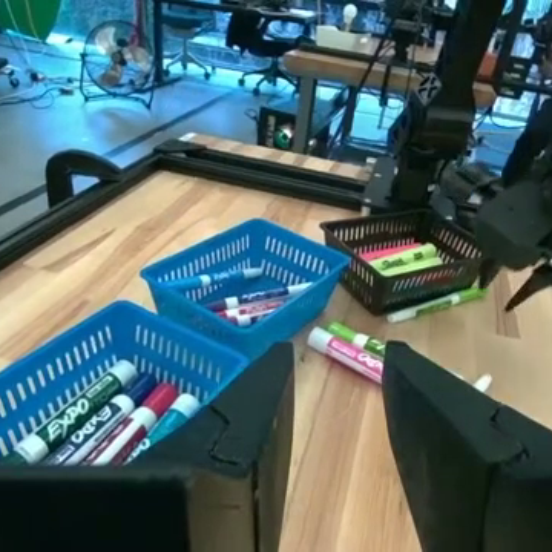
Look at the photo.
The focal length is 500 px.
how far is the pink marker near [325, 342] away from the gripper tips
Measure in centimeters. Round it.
~31 cm
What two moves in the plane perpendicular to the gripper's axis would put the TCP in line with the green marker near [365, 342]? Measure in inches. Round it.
Right: 2 in / down: 5 in
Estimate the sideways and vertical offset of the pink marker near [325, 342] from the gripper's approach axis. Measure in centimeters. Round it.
Right: 1 cm / down: 13 cm
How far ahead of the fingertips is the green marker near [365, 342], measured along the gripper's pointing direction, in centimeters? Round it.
~28 cm
